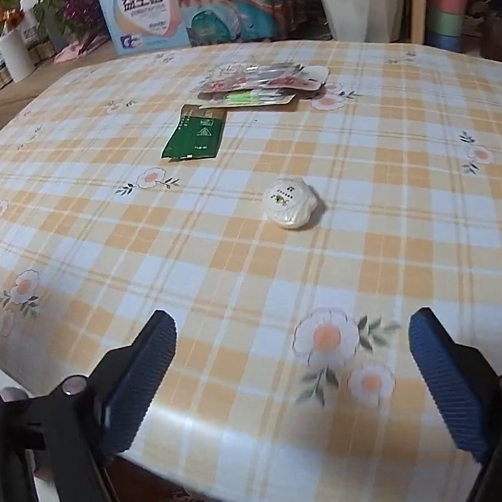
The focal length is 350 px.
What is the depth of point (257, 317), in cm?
21.4
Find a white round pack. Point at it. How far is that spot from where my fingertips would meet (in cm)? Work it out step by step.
Where the fingertips would meet: at (297, 319), depth ~ 12.9 cm
White round pack: at (291, 202), depth ~ 25.7 cm
Ahead = object depth - fingertip depth = 25.7 - 12.9 = 12.8 cm
Right of the fingertips ~ -0.3 cm
Down from the fingertips ~ -5.2 cm
Total distance = sqrt(ahead**2 + right**2 + down**2) = sqrt(12.8**2 + (-0.3)**2 + (-5.2)**2) = 13.8 cm
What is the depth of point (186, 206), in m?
0.288
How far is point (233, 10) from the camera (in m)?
0.534
